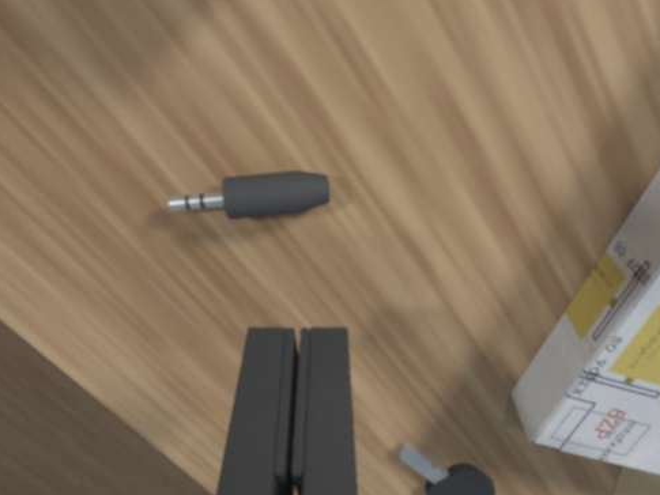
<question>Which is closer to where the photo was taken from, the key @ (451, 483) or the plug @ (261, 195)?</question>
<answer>Closer: the plug</answer>
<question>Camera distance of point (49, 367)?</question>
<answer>Point (49, 367) sits about 54.1 inches away.</answer>
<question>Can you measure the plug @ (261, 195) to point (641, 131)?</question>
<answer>~3.5 inches</answer>
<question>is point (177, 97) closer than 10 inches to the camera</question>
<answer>Yes.</answer>
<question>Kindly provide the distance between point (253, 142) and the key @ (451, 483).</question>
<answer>~5.2 inches</answer>
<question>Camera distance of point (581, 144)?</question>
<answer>It's roughly 5.2 inches from the lens.</answer>
